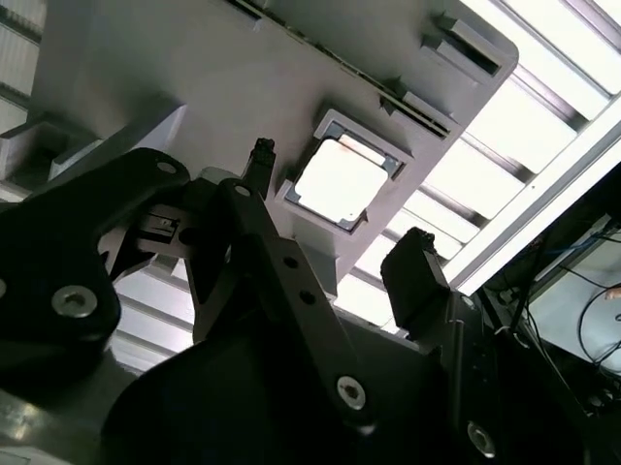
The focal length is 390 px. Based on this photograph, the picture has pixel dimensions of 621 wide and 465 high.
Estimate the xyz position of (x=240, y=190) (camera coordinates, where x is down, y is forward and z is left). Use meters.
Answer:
(-0.012, 0.111, 0.020)

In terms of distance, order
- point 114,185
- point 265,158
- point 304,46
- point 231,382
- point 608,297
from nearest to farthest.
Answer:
1. point 231,382
2. point 114,185
3. point 265,158
4. point 304,46
5. point 608,297

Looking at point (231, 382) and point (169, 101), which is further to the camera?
point (169, 101)

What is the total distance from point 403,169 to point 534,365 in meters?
0.138

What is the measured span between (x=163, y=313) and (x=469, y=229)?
0.789ft

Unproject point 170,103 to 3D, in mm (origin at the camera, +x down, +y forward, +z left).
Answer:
(-70, 210, 76)

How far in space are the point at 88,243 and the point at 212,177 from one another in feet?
0.164

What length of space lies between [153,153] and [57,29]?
14.6cm

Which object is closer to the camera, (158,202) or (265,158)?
(158,202)

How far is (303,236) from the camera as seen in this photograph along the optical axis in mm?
257

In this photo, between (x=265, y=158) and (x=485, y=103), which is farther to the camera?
(x=485, y=103)

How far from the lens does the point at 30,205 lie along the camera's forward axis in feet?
0.242

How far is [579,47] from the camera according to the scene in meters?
0.200

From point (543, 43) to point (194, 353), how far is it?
0.228 metres

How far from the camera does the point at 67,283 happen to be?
0.206 feet

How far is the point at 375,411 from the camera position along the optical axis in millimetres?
63

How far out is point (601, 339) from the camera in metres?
1.329

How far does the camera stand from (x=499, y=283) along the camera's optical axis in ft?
4.110

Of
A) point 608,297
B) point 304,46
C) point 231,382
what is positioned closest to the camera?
point 231,382

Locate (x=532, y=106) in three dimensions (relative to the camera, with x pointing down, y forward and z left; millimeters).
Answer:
(-71, 217, -127)

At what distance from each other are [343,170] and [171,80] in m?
0.104

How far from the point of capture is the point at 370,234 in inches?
10.05

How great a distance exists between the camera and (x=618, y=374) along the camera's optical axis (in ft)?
4.895
